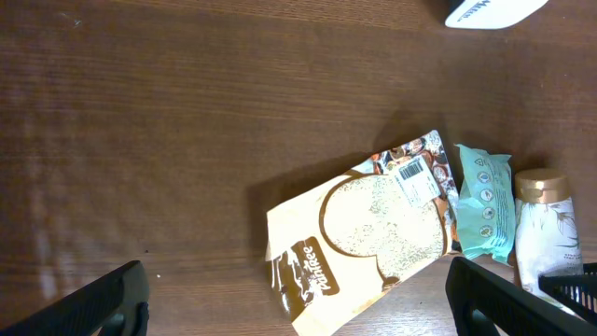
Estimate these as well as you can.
The barcode label at (409, 171): how far in front of the fingers, along the direction the hand points? Answer: 8.9 inches ahead.
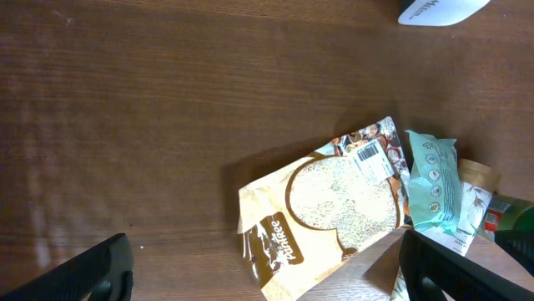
The barcode label at (365, 153): how far in front of the fingers, along the direction the hand points? Answer: 8.9 inches ahead.
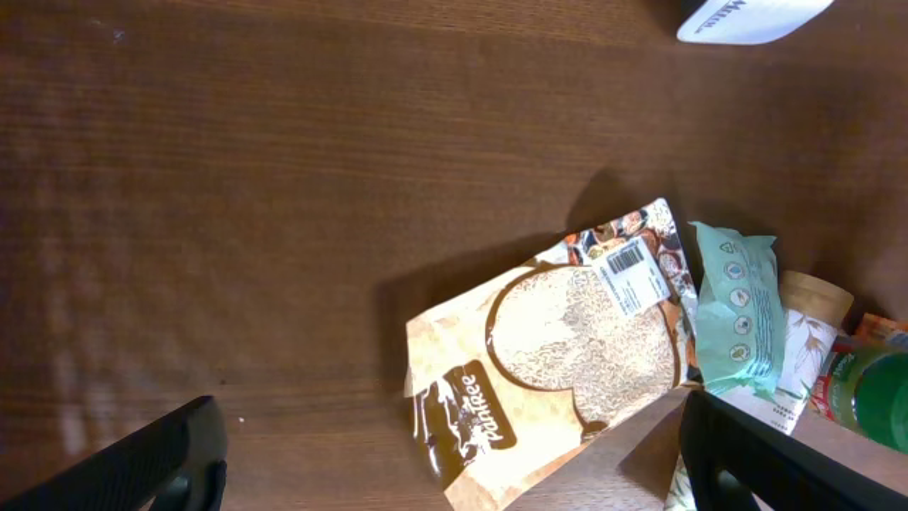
The green lid: how far in front of the fingers, along the direction the hand points? Answer: 6.2 inches ahead.
